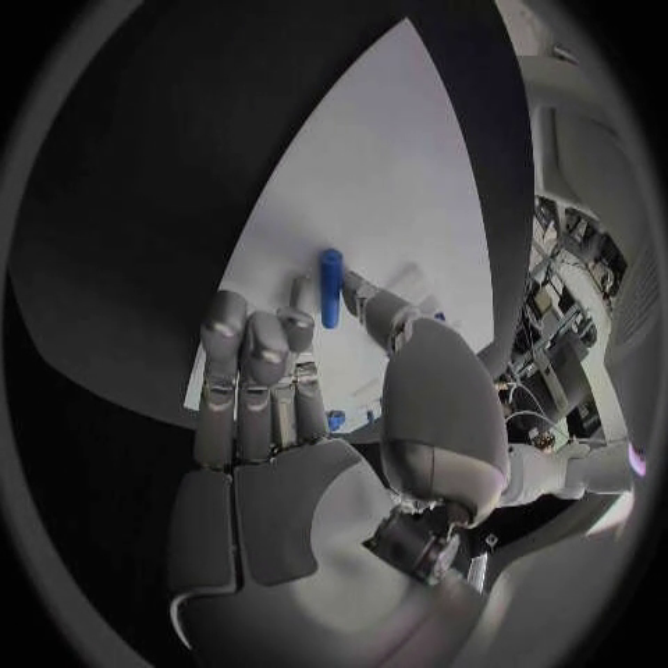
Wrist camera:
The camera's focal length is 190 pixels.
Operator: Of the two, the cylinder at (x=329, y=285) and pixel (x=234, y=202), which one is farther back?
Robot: the cylinder at (x=329, y=285)
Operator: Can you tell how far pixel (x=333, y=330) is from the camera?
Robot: 16.8 cm
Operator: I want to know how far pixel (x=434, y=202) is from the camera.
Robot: 10.0 cm
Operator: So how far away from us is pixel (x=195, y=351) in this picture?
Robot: 16.3 cm
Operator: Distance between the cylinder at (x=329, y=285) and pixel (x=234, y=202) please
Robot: 7.1 cm
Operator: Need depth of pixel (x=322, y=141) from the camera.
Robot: 7.3 cm
